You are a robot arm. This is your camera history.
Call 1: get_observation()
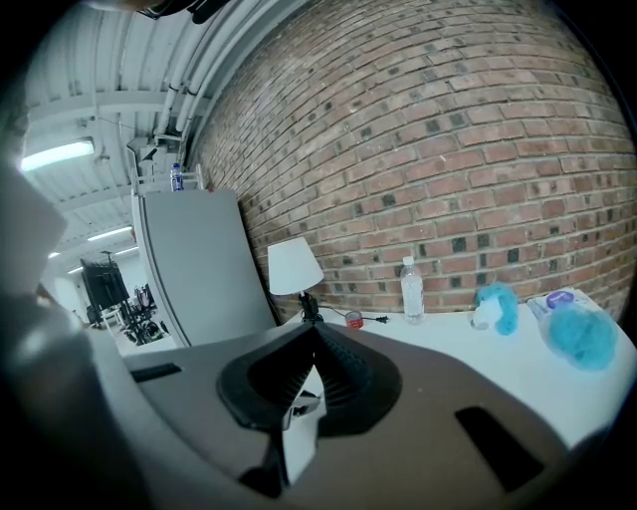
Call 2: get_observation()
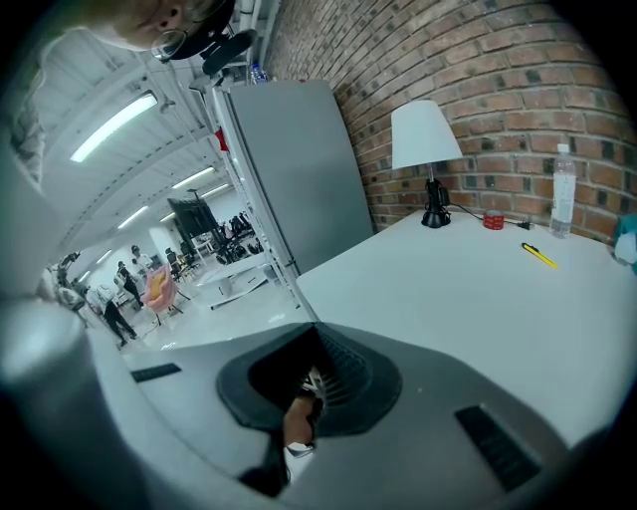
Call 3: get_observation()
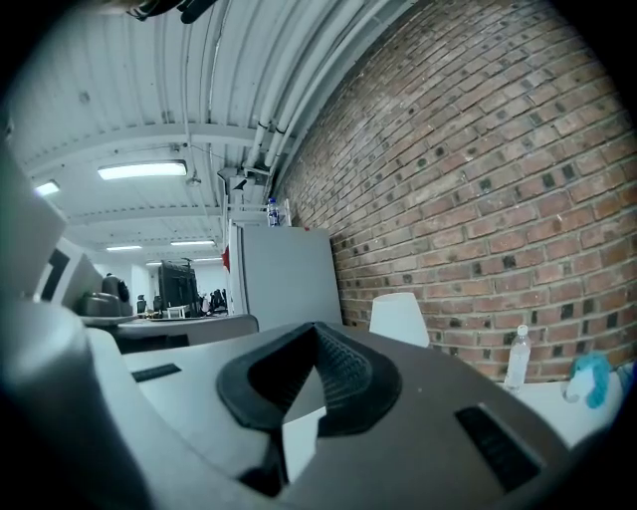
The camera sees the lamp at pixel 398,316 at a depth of 40 centimetres.
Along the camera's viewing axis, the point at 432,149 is 41 centimetres out.
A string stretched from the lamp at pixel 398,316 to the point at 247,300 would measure 58 centimetres.
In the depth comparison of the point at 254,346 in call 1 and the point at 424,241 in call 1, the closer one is the point at 254,346 in call 1.
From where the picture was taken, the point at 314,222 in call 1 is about 61 centimetres away.
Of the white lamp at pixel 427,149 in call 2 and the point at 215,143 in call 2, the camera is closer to the white lamp at pixel 427,149 in call 2.
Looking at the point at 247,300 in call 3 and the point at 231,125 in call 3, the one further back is the point at 231,125 in call 3.
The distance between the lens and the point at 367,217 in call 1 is 48 centimetres.
